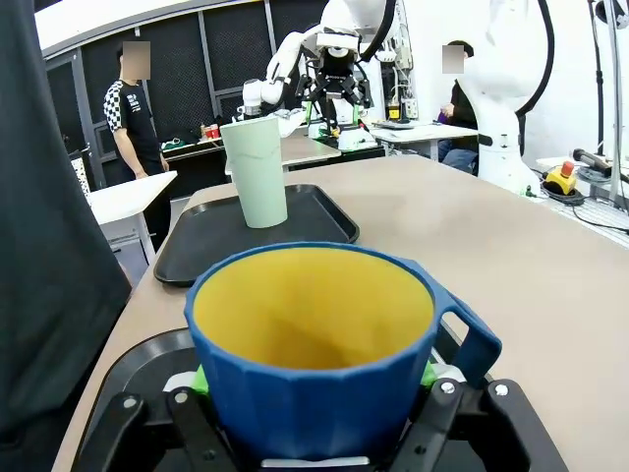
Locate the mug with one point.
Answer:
(314, 345)

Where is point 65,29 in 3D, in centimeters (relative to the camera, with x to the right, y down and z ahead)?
(-326.9, -279.6, 325.3)

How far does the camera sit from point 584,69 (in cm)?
181.0

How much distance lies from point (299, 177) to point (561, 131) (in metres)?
2.552

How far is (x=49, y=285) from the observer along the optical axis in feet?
0.901

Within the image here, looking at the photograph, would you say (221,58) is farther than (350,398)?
Yes

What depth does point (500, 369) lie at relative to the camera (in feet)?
0.681

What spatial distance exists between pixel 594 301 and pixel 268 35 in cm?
478.6

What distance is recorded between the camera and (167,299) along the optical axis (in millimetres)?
365

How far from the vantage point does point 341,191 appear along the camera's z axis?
66.1cm

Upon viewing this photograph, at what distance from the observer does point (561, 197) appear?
0.826 metres

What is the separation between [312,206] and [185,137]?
415.2cm

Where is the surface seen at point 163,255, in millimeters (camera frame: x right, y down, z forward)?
(-206, 18, 462)

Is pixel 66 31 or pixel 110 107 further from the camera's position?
pixel 66 31

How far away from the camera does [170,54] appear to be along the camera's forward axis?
390.8 cm

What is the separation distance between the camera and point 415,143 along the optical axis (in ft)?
6.630

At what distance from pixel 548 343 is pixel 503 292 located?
77 millimetres
